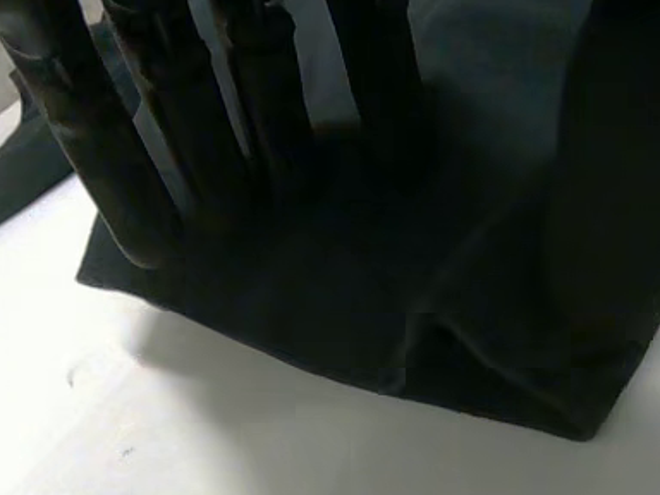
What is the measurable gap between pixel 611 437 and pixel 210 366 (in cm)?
9.5

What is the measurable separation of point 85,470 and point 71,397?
3.2cm

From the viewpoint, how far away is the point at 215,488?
135mm

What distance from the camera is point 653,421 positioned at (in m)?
0.112

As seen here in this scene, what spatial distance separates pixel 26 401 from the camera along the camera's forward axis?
0.196 metres

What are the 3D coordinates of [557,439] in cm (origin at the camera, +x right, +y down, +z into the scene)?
(4.0, 3.4, 11.6)

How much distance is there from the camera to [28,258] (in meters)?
0.290

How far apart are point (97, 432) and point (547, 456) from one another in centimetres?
11.0

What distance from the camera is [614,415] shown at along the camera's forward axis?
0.116 m

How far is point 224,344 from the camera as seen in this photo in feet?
0.565

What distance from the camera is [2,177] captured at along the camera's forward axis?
0.358 m

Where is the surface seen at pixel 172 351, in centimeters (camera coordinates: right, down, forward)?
(-4.2, 2.8, 17.9)

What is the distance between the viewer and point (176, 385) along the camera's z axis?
166mm

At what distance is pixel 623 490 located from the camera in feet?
0.345

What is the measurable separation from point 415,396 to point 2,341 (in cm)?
17.0

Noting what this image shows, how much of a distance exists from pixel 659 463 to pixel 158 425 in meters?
0.107

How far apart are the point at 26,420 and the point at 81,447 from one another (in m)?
0.033

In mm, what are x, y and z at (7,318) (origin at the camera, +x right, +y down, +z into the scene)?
(-119, 27, 251)
